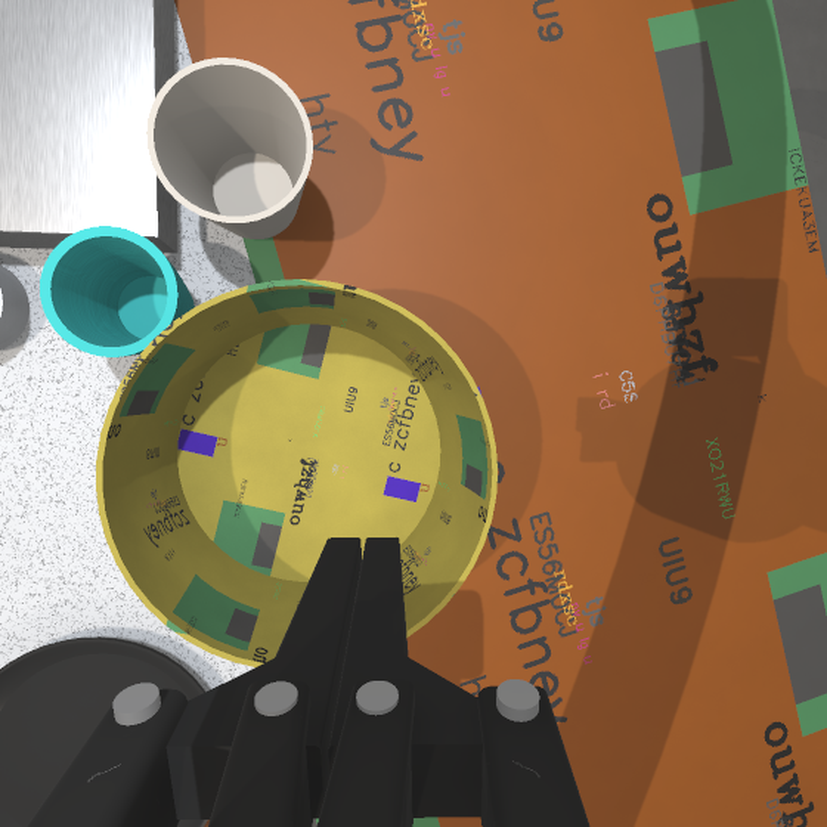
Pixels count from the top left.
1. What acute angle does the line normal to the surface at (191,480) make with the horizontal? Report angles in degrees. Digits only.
90
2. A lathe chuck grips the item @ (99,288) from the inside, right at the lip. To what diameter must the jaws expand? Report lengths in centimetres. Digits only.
5.2
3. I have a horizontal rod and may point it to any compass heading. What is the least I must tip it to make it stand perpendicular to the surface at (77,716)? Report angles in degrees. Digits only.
90
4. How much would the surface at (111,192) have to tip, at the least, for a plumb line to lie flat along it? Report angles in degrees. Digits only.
90
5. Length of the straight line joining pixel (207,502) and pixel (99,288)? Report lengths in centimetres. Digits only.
13.3
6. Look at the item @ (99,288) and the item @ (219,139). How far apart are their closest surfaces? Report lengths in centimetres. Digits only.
2.3
